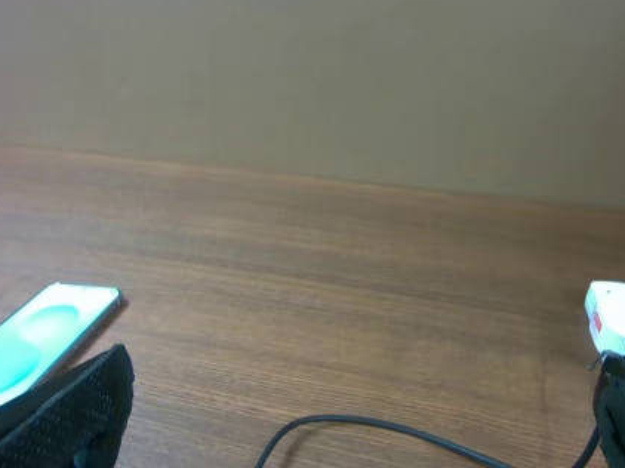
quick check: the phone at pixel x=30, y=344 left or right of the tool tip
left
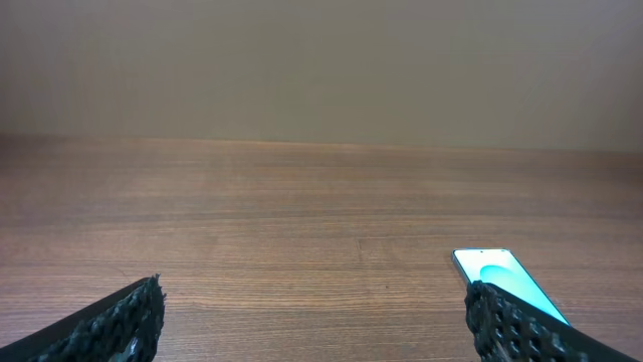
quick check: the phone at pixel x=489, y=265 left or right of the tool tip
right
